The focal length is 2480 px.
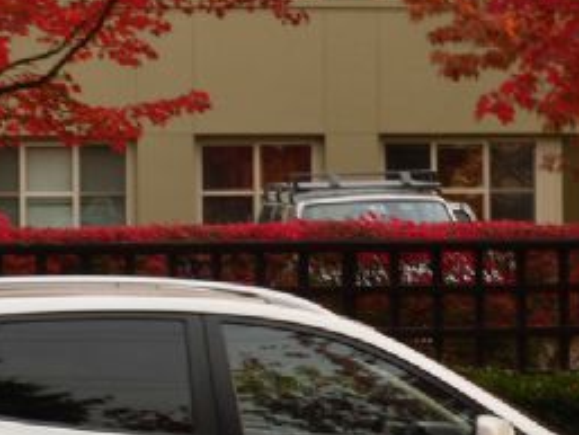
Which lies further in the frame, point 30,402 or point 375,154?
point 375,154

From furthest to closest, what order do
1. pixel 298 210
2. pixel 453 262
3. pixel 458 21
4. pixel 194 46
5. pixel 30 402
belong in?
pixel 194 46
pixel 298 210
pixel 453 262
pixel 458 21
pixel 30 402

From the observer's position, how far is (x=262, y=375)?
8126mm

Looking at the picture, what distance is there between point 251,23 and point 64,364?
26.6m

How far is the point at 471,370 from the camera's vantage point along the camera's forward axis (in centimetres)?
1468

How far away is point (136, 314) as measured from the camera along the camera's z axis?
813cm

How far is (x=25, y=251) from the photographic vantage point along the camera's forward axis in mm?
15737

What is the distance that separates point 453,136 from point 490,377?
20.8 m

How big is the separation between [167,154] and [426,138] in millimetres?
3697

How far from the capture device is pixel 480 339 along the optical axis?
15670 mm

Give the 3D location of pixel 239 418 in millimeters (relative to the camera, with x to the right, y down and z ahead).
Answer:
(-161, 650, 8029)

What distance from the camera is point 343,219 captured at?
941 inches

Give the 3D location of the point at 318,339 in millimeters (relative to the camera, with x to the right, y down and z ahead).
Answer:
(97, 402, 8178)

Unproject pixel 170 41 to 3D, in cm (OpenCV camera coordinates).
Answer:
(-164, -241, 3405)

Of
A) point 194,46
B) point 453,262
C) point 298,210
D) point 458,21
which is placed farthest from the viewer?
point 194,46

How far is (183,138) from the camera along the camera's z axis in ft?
113

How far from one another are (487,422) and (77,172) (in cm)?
2676

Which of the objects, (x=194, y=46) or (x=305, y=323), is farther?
(x=194, y=46)

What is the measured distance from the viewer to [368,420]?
8.11 meters

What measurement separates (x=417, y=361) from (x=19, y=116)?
6891 millimetres

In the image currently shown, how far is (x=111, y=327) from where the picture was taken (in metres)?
8.10

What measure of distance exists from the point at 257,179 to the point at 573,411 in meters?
21.2

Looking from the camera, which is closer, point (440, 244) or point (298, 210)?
point (440, 244)
